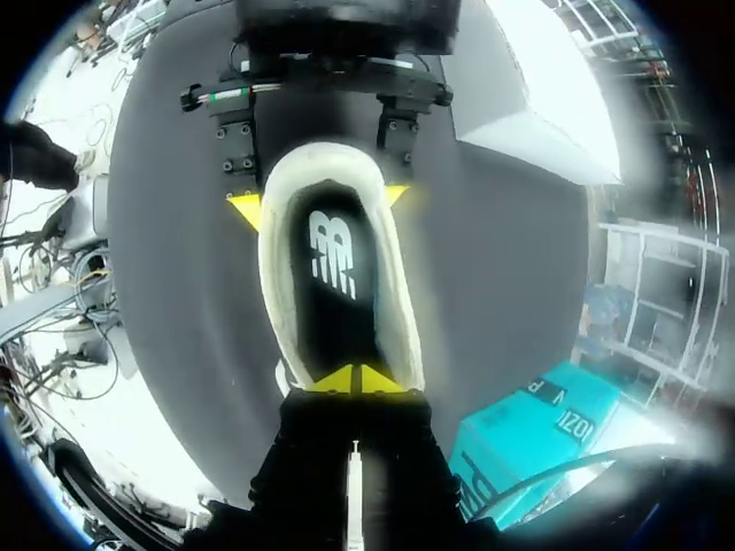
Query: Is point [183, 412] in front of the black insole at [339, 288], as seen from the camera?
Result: No.
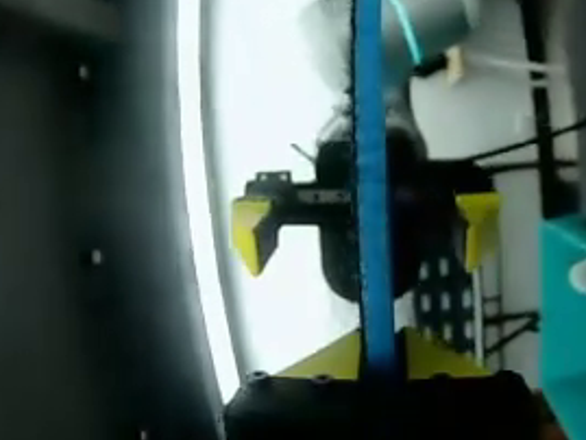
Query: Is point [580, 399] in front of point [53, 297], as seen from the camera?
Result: Yes.
